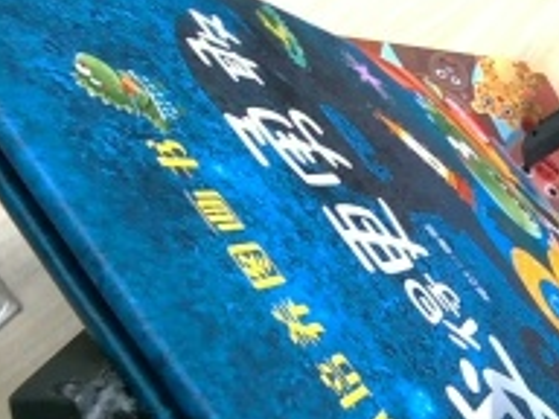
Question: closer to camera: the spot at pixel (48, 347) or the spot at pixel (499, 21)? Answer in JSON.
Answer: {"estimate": "spot at pixel (48, 347)"}

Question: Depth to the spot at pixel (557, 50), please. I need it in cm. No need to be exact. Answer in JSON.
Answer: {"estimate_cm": 48}

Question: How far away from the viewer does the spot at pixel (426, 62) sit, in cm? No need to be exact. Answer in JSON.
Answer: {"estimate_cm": 36}

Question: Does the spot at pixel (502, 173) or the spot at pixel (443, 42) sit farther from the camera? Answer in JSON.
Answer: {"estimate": "spot at pixel (443, 42)"}

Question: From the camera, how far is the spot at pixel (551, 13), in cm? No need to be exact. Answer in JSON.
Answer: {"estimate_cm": 52}

